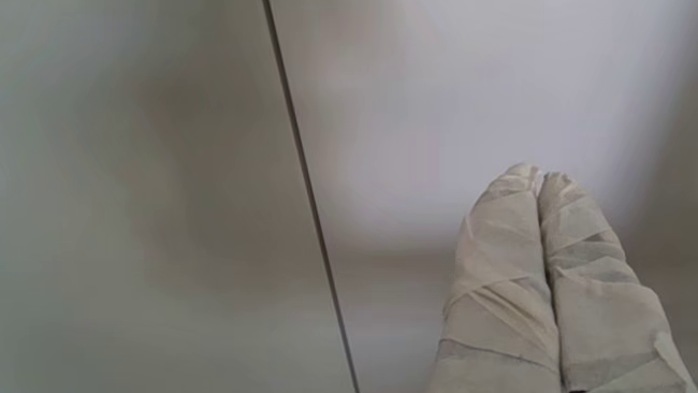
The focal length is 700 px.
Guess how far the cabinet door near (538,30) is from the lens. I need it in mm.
433
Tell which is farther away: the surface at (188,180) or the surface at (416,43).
surface at (188,180)
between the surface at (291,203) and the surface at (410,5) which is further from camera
surface at (291,203)
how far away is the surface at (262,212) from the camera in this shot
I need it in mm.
556
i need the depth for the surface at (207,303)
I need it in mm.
639
